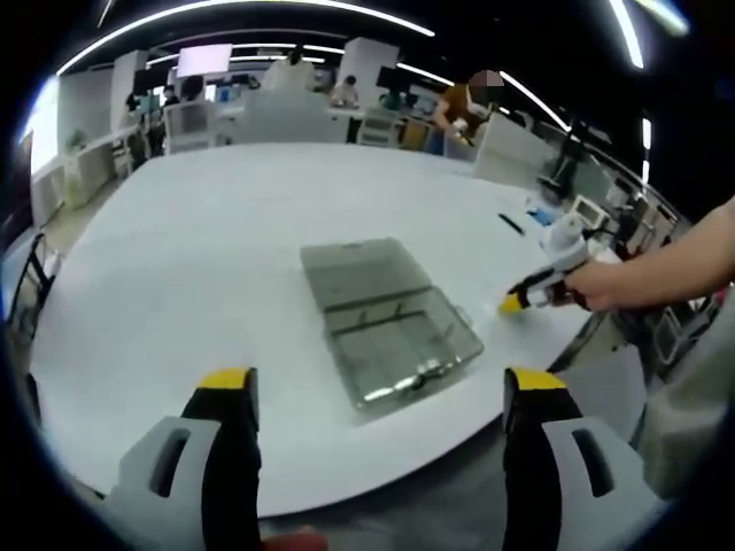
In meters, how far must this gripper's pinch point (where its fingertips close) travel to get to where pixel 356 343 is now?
0.172

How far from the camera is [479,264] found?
489 mm

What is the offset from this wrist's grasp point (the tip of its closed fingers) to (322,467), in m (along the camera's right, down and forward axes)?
(-0.050, 0.139, 0.043)

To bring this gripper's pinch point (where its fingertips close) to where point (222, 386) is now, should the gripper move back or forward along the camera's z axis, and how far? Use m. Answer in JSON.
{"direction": "back", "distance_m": 0.050}

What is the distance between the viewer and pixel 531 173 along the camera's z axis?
4.295ft

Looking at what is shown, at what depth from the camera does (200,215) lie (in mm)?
423

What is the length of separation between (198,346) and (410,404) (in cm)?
26.1

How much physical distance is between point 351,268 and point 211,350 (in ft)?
0.743

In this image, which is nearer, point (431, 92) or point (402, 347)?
point (402, 347)

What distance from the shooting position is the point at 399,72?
3.005m

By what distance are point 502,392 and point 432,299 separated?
0.550 feet

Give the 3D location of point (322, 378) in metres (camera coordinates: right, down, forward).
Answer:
(-0.061, 0.123, 0.245)

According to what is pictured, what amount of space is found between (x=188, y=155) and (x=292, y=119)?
1.828 ft

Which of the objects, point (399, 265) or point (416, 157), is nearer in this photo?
point (399, 265)

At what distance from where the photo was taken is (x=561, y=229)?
268 millimetres

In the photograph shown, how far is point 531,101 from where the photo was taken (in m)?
3.339

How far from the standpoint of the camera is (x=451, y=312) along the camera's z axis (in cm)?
30.5

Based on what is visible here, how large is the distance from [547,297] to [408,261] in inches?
9.21

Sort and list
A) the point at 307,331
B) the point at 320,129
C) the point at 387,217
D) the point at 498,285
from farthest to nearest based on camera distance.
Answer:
the point at 320,129
the point at 387,217
the point at 498,285
the point at 307,331

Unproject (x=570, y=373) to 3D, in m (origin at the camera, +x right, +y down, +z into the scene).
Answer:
(0.281, 0.156, 0.247)

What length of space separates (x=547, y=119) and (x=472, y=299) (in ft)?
18.113

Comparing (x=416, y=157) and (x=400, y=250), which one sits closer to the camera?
(x=400, y=250)

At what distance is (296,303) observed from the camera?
12.49 inches

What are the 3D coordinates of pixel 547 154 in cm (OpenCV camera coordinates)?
(118.8, -78.6, 127.5)

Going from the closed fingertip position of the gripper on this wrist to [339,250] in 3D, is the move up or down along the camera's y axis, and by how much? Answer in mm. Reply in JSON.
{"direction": "up", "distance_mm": 75}

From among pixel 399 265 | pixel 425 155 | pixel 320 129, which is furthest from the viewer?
pixel 425 155

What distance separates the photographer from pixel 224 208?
0.459 metres
